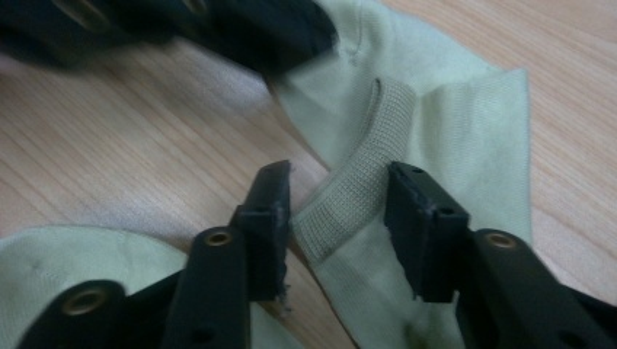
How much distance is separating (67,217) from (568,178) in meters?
0.18

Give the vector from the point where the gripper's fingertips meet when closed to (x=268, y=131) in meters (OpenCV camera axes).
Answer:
(-0.024, -0.023, 0.008)

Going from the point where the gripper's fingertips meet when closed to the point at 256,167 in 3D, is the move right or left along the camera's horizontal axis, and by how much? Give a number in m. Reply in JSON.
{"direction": "left", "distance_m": 0.028}

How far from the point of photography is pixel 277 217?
70mm

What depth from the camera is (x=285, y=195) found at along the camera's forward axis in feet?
0.28

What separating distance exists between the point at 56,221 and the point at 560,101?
19.7cm

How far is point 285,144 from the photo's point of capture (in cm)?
11.9

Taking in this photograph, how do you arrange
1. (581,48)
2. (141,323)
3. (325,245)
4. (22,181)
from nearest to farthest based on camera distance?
(141,323) < (325,245) < (22,181) < (581,48)

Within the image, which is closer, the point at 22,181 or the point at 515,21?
the point at 22,181

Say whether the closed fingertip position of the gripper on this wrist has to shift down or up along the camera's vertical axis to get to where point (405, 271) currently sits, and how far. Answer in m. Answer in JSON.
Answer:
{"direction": "down", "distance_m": 0.018}

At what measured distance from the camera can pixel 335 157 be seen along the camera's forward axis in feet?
0.38

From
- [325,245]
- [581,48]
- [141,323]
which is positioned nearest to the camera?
[141,323]

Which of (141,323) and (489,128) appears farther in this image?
(489,128)

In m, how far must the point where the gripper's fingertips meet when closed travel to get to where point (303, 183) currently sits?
0.01

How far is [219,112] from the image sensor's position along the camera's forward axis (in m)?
0.12

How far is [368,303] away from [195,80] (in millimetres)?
104

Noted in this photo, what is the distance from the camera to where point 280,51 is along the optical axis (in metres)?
0.09

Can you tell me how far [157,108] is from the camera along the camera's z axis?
12.2 centimetres

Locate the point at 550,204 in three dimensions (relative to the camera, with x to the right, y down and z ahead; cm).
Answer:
(8.9, 1.1, 11.5)

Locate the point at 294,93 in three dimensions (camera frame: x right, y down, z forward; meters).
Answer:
(-0.005, -0.031, 0.124)

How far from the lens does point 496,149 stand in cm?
9.8

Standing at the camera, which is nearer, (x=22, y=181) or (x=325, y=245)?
(x=325, y=245)

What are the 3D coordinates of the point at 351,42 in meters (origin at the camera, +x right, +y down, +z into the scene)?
(0.017, -0.052, 0.124)

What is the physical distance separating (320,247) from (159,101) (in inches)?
3.38

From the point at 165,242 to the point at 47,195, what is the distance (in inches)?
1.88

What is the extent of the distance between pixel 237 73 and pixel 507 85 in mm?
98

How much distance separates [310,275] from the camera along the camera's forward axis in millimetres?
97
